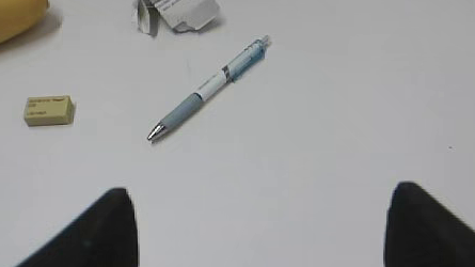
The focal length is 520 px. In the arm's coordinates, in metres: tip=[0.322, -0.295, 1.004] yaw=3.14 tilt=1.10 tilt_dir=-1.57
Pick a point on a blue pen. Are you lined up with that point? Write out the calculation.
Blue pen: pixel (209, 88)
Going straight down, the gripper lands: below the image
Offset right in the image ~ -0.041 m
Offset up in the image ~ 0.228 m
Image right, in the arm's axes = (cos(yaw), sin(yaw)) = (cos(3.14), sin(3.14)) = (-1.000, 0.002)
Image up, in the arm's axes = (-sin(yaw), cos(yaw)) = (-0.002, -1.000)
Move = offset right * image right + offset up * image up = -0.041 * (-1.000, 0.002) + 0.228 * (-0.002, -1.000) = (0.041, -0.228) m
Goal = tip + move = (0.322, -0.295) + (0.041, -0.228) = (0.363, -0.523) m
Length of the move = sqrt(0.041**2 + (-0.228)**2) = 0.232 m
Lined up (within 0.02 m)? 0.232 >= 0.02, so no
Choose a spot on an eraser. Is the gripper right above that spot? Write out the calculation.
Eraser: pixel (49, 110)
Going straight down, the gripper lands: below the image
Offset right in the image ~ -0.162 m
Offset up in the image ~ 0.203 m
Image right, in the arm's axes = (cos(yaw), sin(yaw)) = (cos(3.14), sin(3.14)) = (-1.000, 0.002)
Image up, in the arm's axes = (-sin(yaw), cos(yaw)) = (-0.002, -1.000)
Move = offset right * image right + offset up * image up = -0.162 * (-1.000, 0.002) + 0.203 * (-0.002, -1.000) = (0.162, -0.203) m
Goal = tip + move = (0.322, -0.295) + (0.162, -0.203) = (0.484, -0.498) m
Length of the move = sqrt(0.162**2 + (-0.203)**2) = 0.260 m
Lined up (within 0.02 m)? 0.260 >= 0.02, so no
